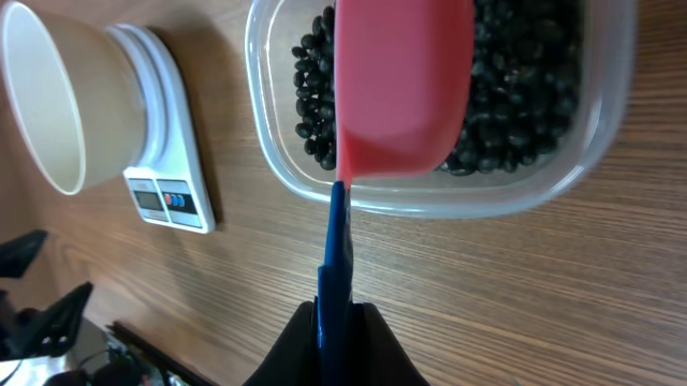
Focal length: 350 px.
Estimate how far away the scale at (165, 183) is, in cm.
36.3
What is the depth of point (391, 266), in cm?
25.9
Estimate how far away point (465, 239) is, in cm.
22.0
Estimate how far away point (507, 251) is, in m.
0.206
